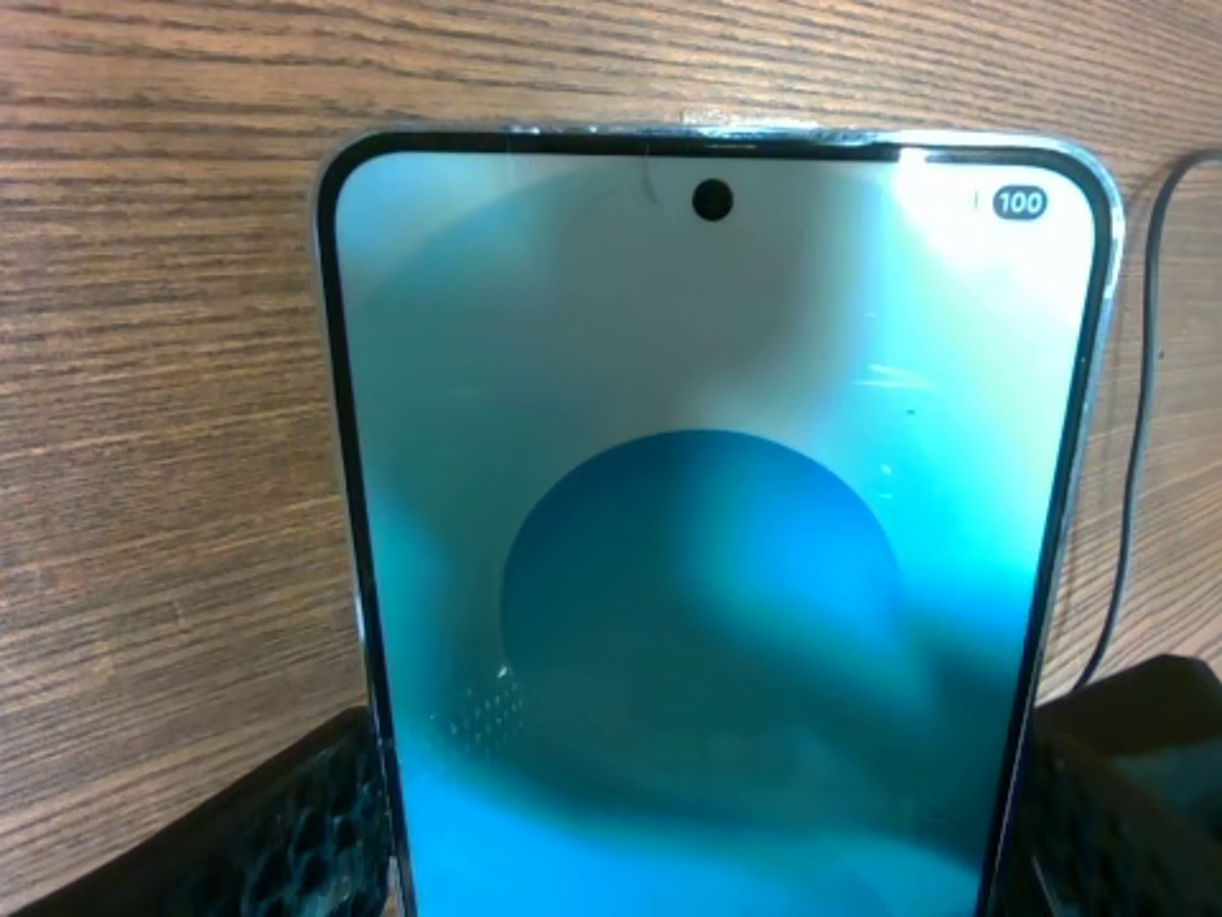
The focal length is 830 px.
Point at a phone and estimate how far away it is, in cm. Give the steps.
Pixel: (711, 347)
Edge pixels: (350, 522), (1065, 522)
Apparent size = 1065 − 350 = 715 px
Real size ≈ 6.7 cm
Distance from the camera = focal length × real size / apparent size = 830 × 6.7 / 715 = 7.8 cm
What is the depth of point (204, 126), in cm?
10.6
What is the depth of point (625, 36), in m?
0.140
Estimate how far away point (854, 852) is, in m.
0.090
